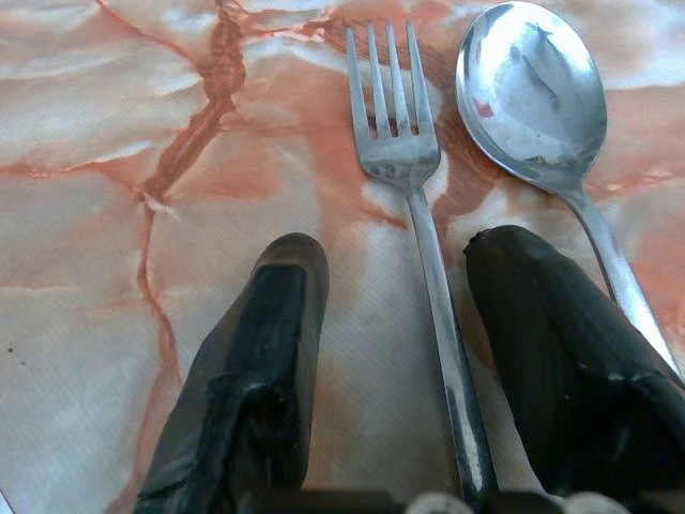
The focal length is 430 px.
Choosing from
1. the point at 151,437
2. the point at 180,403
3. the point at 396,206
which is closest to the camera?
the point at 180,403

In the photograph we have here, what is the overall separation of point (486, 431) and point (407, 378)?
19mm

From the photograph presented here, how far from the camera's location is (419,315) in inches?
3.83

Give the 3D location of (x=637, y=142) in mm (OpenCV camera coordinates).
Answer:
(86, -32, 123)

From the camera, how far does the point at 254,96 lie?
0.138 meters

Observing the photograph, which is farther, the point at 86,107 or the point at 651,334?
the point at 86,107

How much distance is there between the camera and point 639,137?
0.124m

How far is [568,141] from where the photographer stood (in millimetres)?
117

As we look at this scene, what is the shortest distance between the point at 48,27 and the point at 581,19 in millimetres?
201

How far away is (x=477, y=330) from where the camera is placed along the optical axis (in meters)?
0.097

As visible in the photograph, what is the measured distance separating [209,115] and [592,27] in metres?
0.138

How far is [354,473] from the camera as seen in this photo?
83 millimetres

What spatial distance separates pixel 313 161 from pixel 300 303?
57 mm

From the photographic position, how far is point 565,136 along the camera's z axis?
117mm

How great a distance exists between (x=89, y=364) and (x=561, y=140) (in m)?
0.131

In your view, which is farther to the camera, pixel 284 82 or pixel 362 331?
pixel 284 82

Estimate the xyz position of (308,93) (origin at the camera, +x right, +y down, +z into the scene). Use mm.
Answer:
(-11, -51, 138)

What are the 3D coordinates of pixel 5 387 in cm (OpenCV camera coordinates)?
(-7.3, 3.0, 9.3)

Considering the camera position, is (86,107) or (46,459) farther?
(86,107)

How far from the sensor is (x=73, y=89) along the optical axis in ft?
0.473

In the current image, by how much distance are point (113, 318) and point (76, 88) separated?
0.092 m

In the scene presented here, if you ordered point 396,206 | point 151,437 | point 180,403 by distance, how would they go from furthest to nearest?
point 396,206, point 151,437, point 180,403

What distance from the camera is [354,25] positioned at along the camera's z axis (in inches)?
6.11
